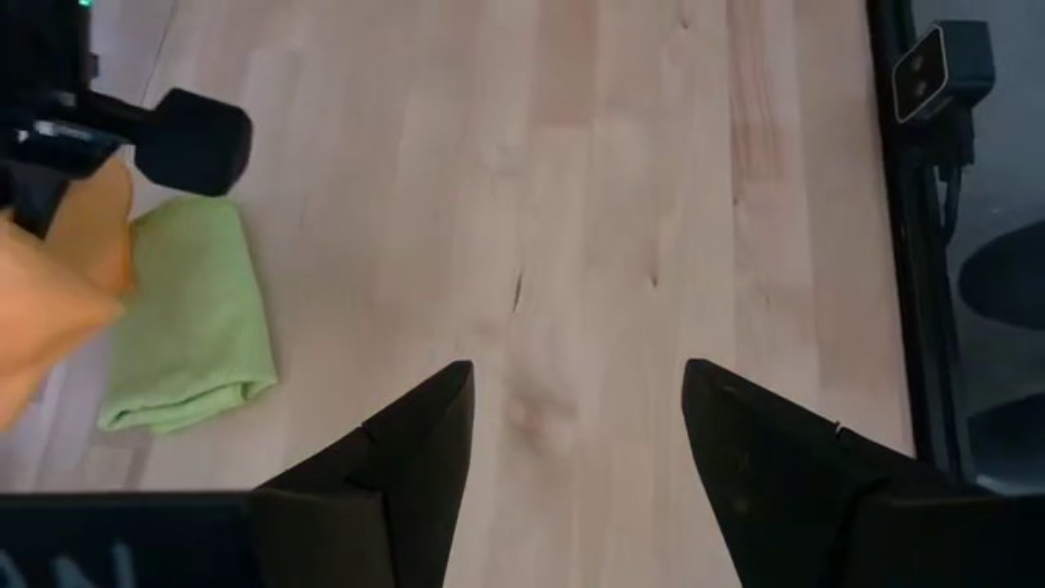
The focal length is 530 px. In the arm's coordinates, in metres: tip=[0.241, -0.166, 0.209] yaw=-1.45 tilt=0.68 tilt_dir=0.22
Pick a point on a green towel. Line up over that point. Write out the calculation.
Green towel: at (193, 368)
Spot straight below the gripper: (574, 449)
Gap right in the image ≈ -0.246 m
Gap up in the image ≈ 0.051 m
Image right, in the arm's axes = (cos(yaw), sin(yaw)) = (cos(-1.45), sin(-1.45)) = (0.121, -0.993)
Image up, in the arm's axes = (-sin(yaw), cos(yaw)) = (0.993, 0.121)
Move = gap right * image right + gap up * image up = -0.246 * (0.121, -0.993) + 0.051 * (0.993, 0.121) = (0.021, 0.250) m
Goal = tip + move = (0.241, -0.166) + (0.021, 0.250) = (0.262, 0.084) m
Length of the move = sqrt(0.021^2 + 0.250^2) = 0.251 m
Lined up before moving (within 0.02 m)? 0.251 >= 0.02, so no
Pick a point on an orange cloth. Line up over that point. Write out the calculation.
Orange cloth: at (67, 275)
Spot straight below the gripper: (574, 449)
Gap right in the image ≈ -0.246 m
Gap up in the image ≈ 0.077 m
Image right, in the arm's axes = (cos(yaw), sin(yaw)) = (cos(-1.45), sin(-1.45)) = (0.121, -0.993)
Image up, in the arm's axes = (-sin(yaw), cos(yaw)) = (0.993, 0.121)
Move = gap right * image right + gap up * image up = -0.246 * (0.121, -0.993) + 0.077 * (0.993, 0.121) = (0.047, 0.254) m
Goal = tip + move = (0.241, -0.166) + (0.047, 0.254) = (0.288, 0.088) m
Length of the move = sqrt(0.047^2 + 0.254^2) = 0.258 m
Lined up before moving (within 0.02 m)? 0.258 >= 0.02, so no
